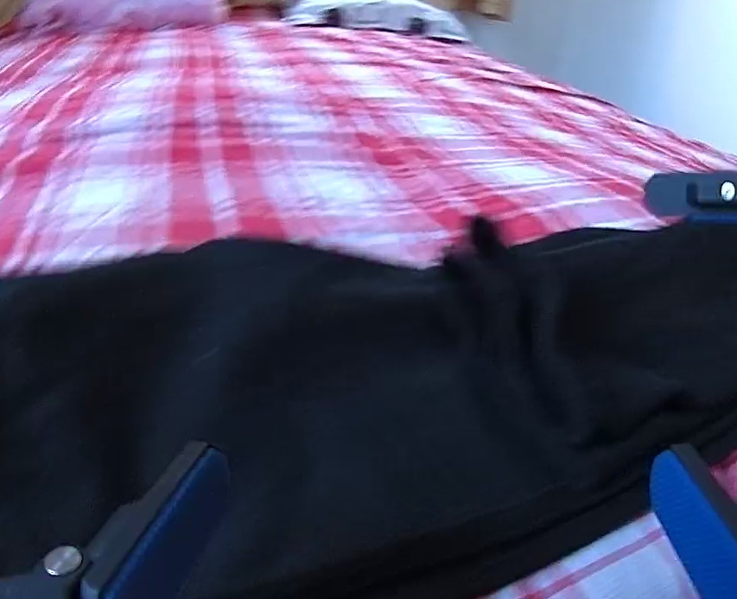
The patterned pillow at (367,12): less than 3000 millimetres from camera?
Yes.
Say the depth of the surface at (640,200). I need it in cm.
36.5 centimetres.
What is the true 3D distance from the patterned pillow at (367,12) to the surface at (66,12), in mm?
862 millimetres.
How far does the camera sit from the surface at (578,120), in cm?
76.7 centimetres.
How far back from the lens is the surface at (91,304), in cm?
17.2 centimetres.
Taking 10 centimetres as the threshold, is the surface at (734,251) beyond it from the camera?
Yes.
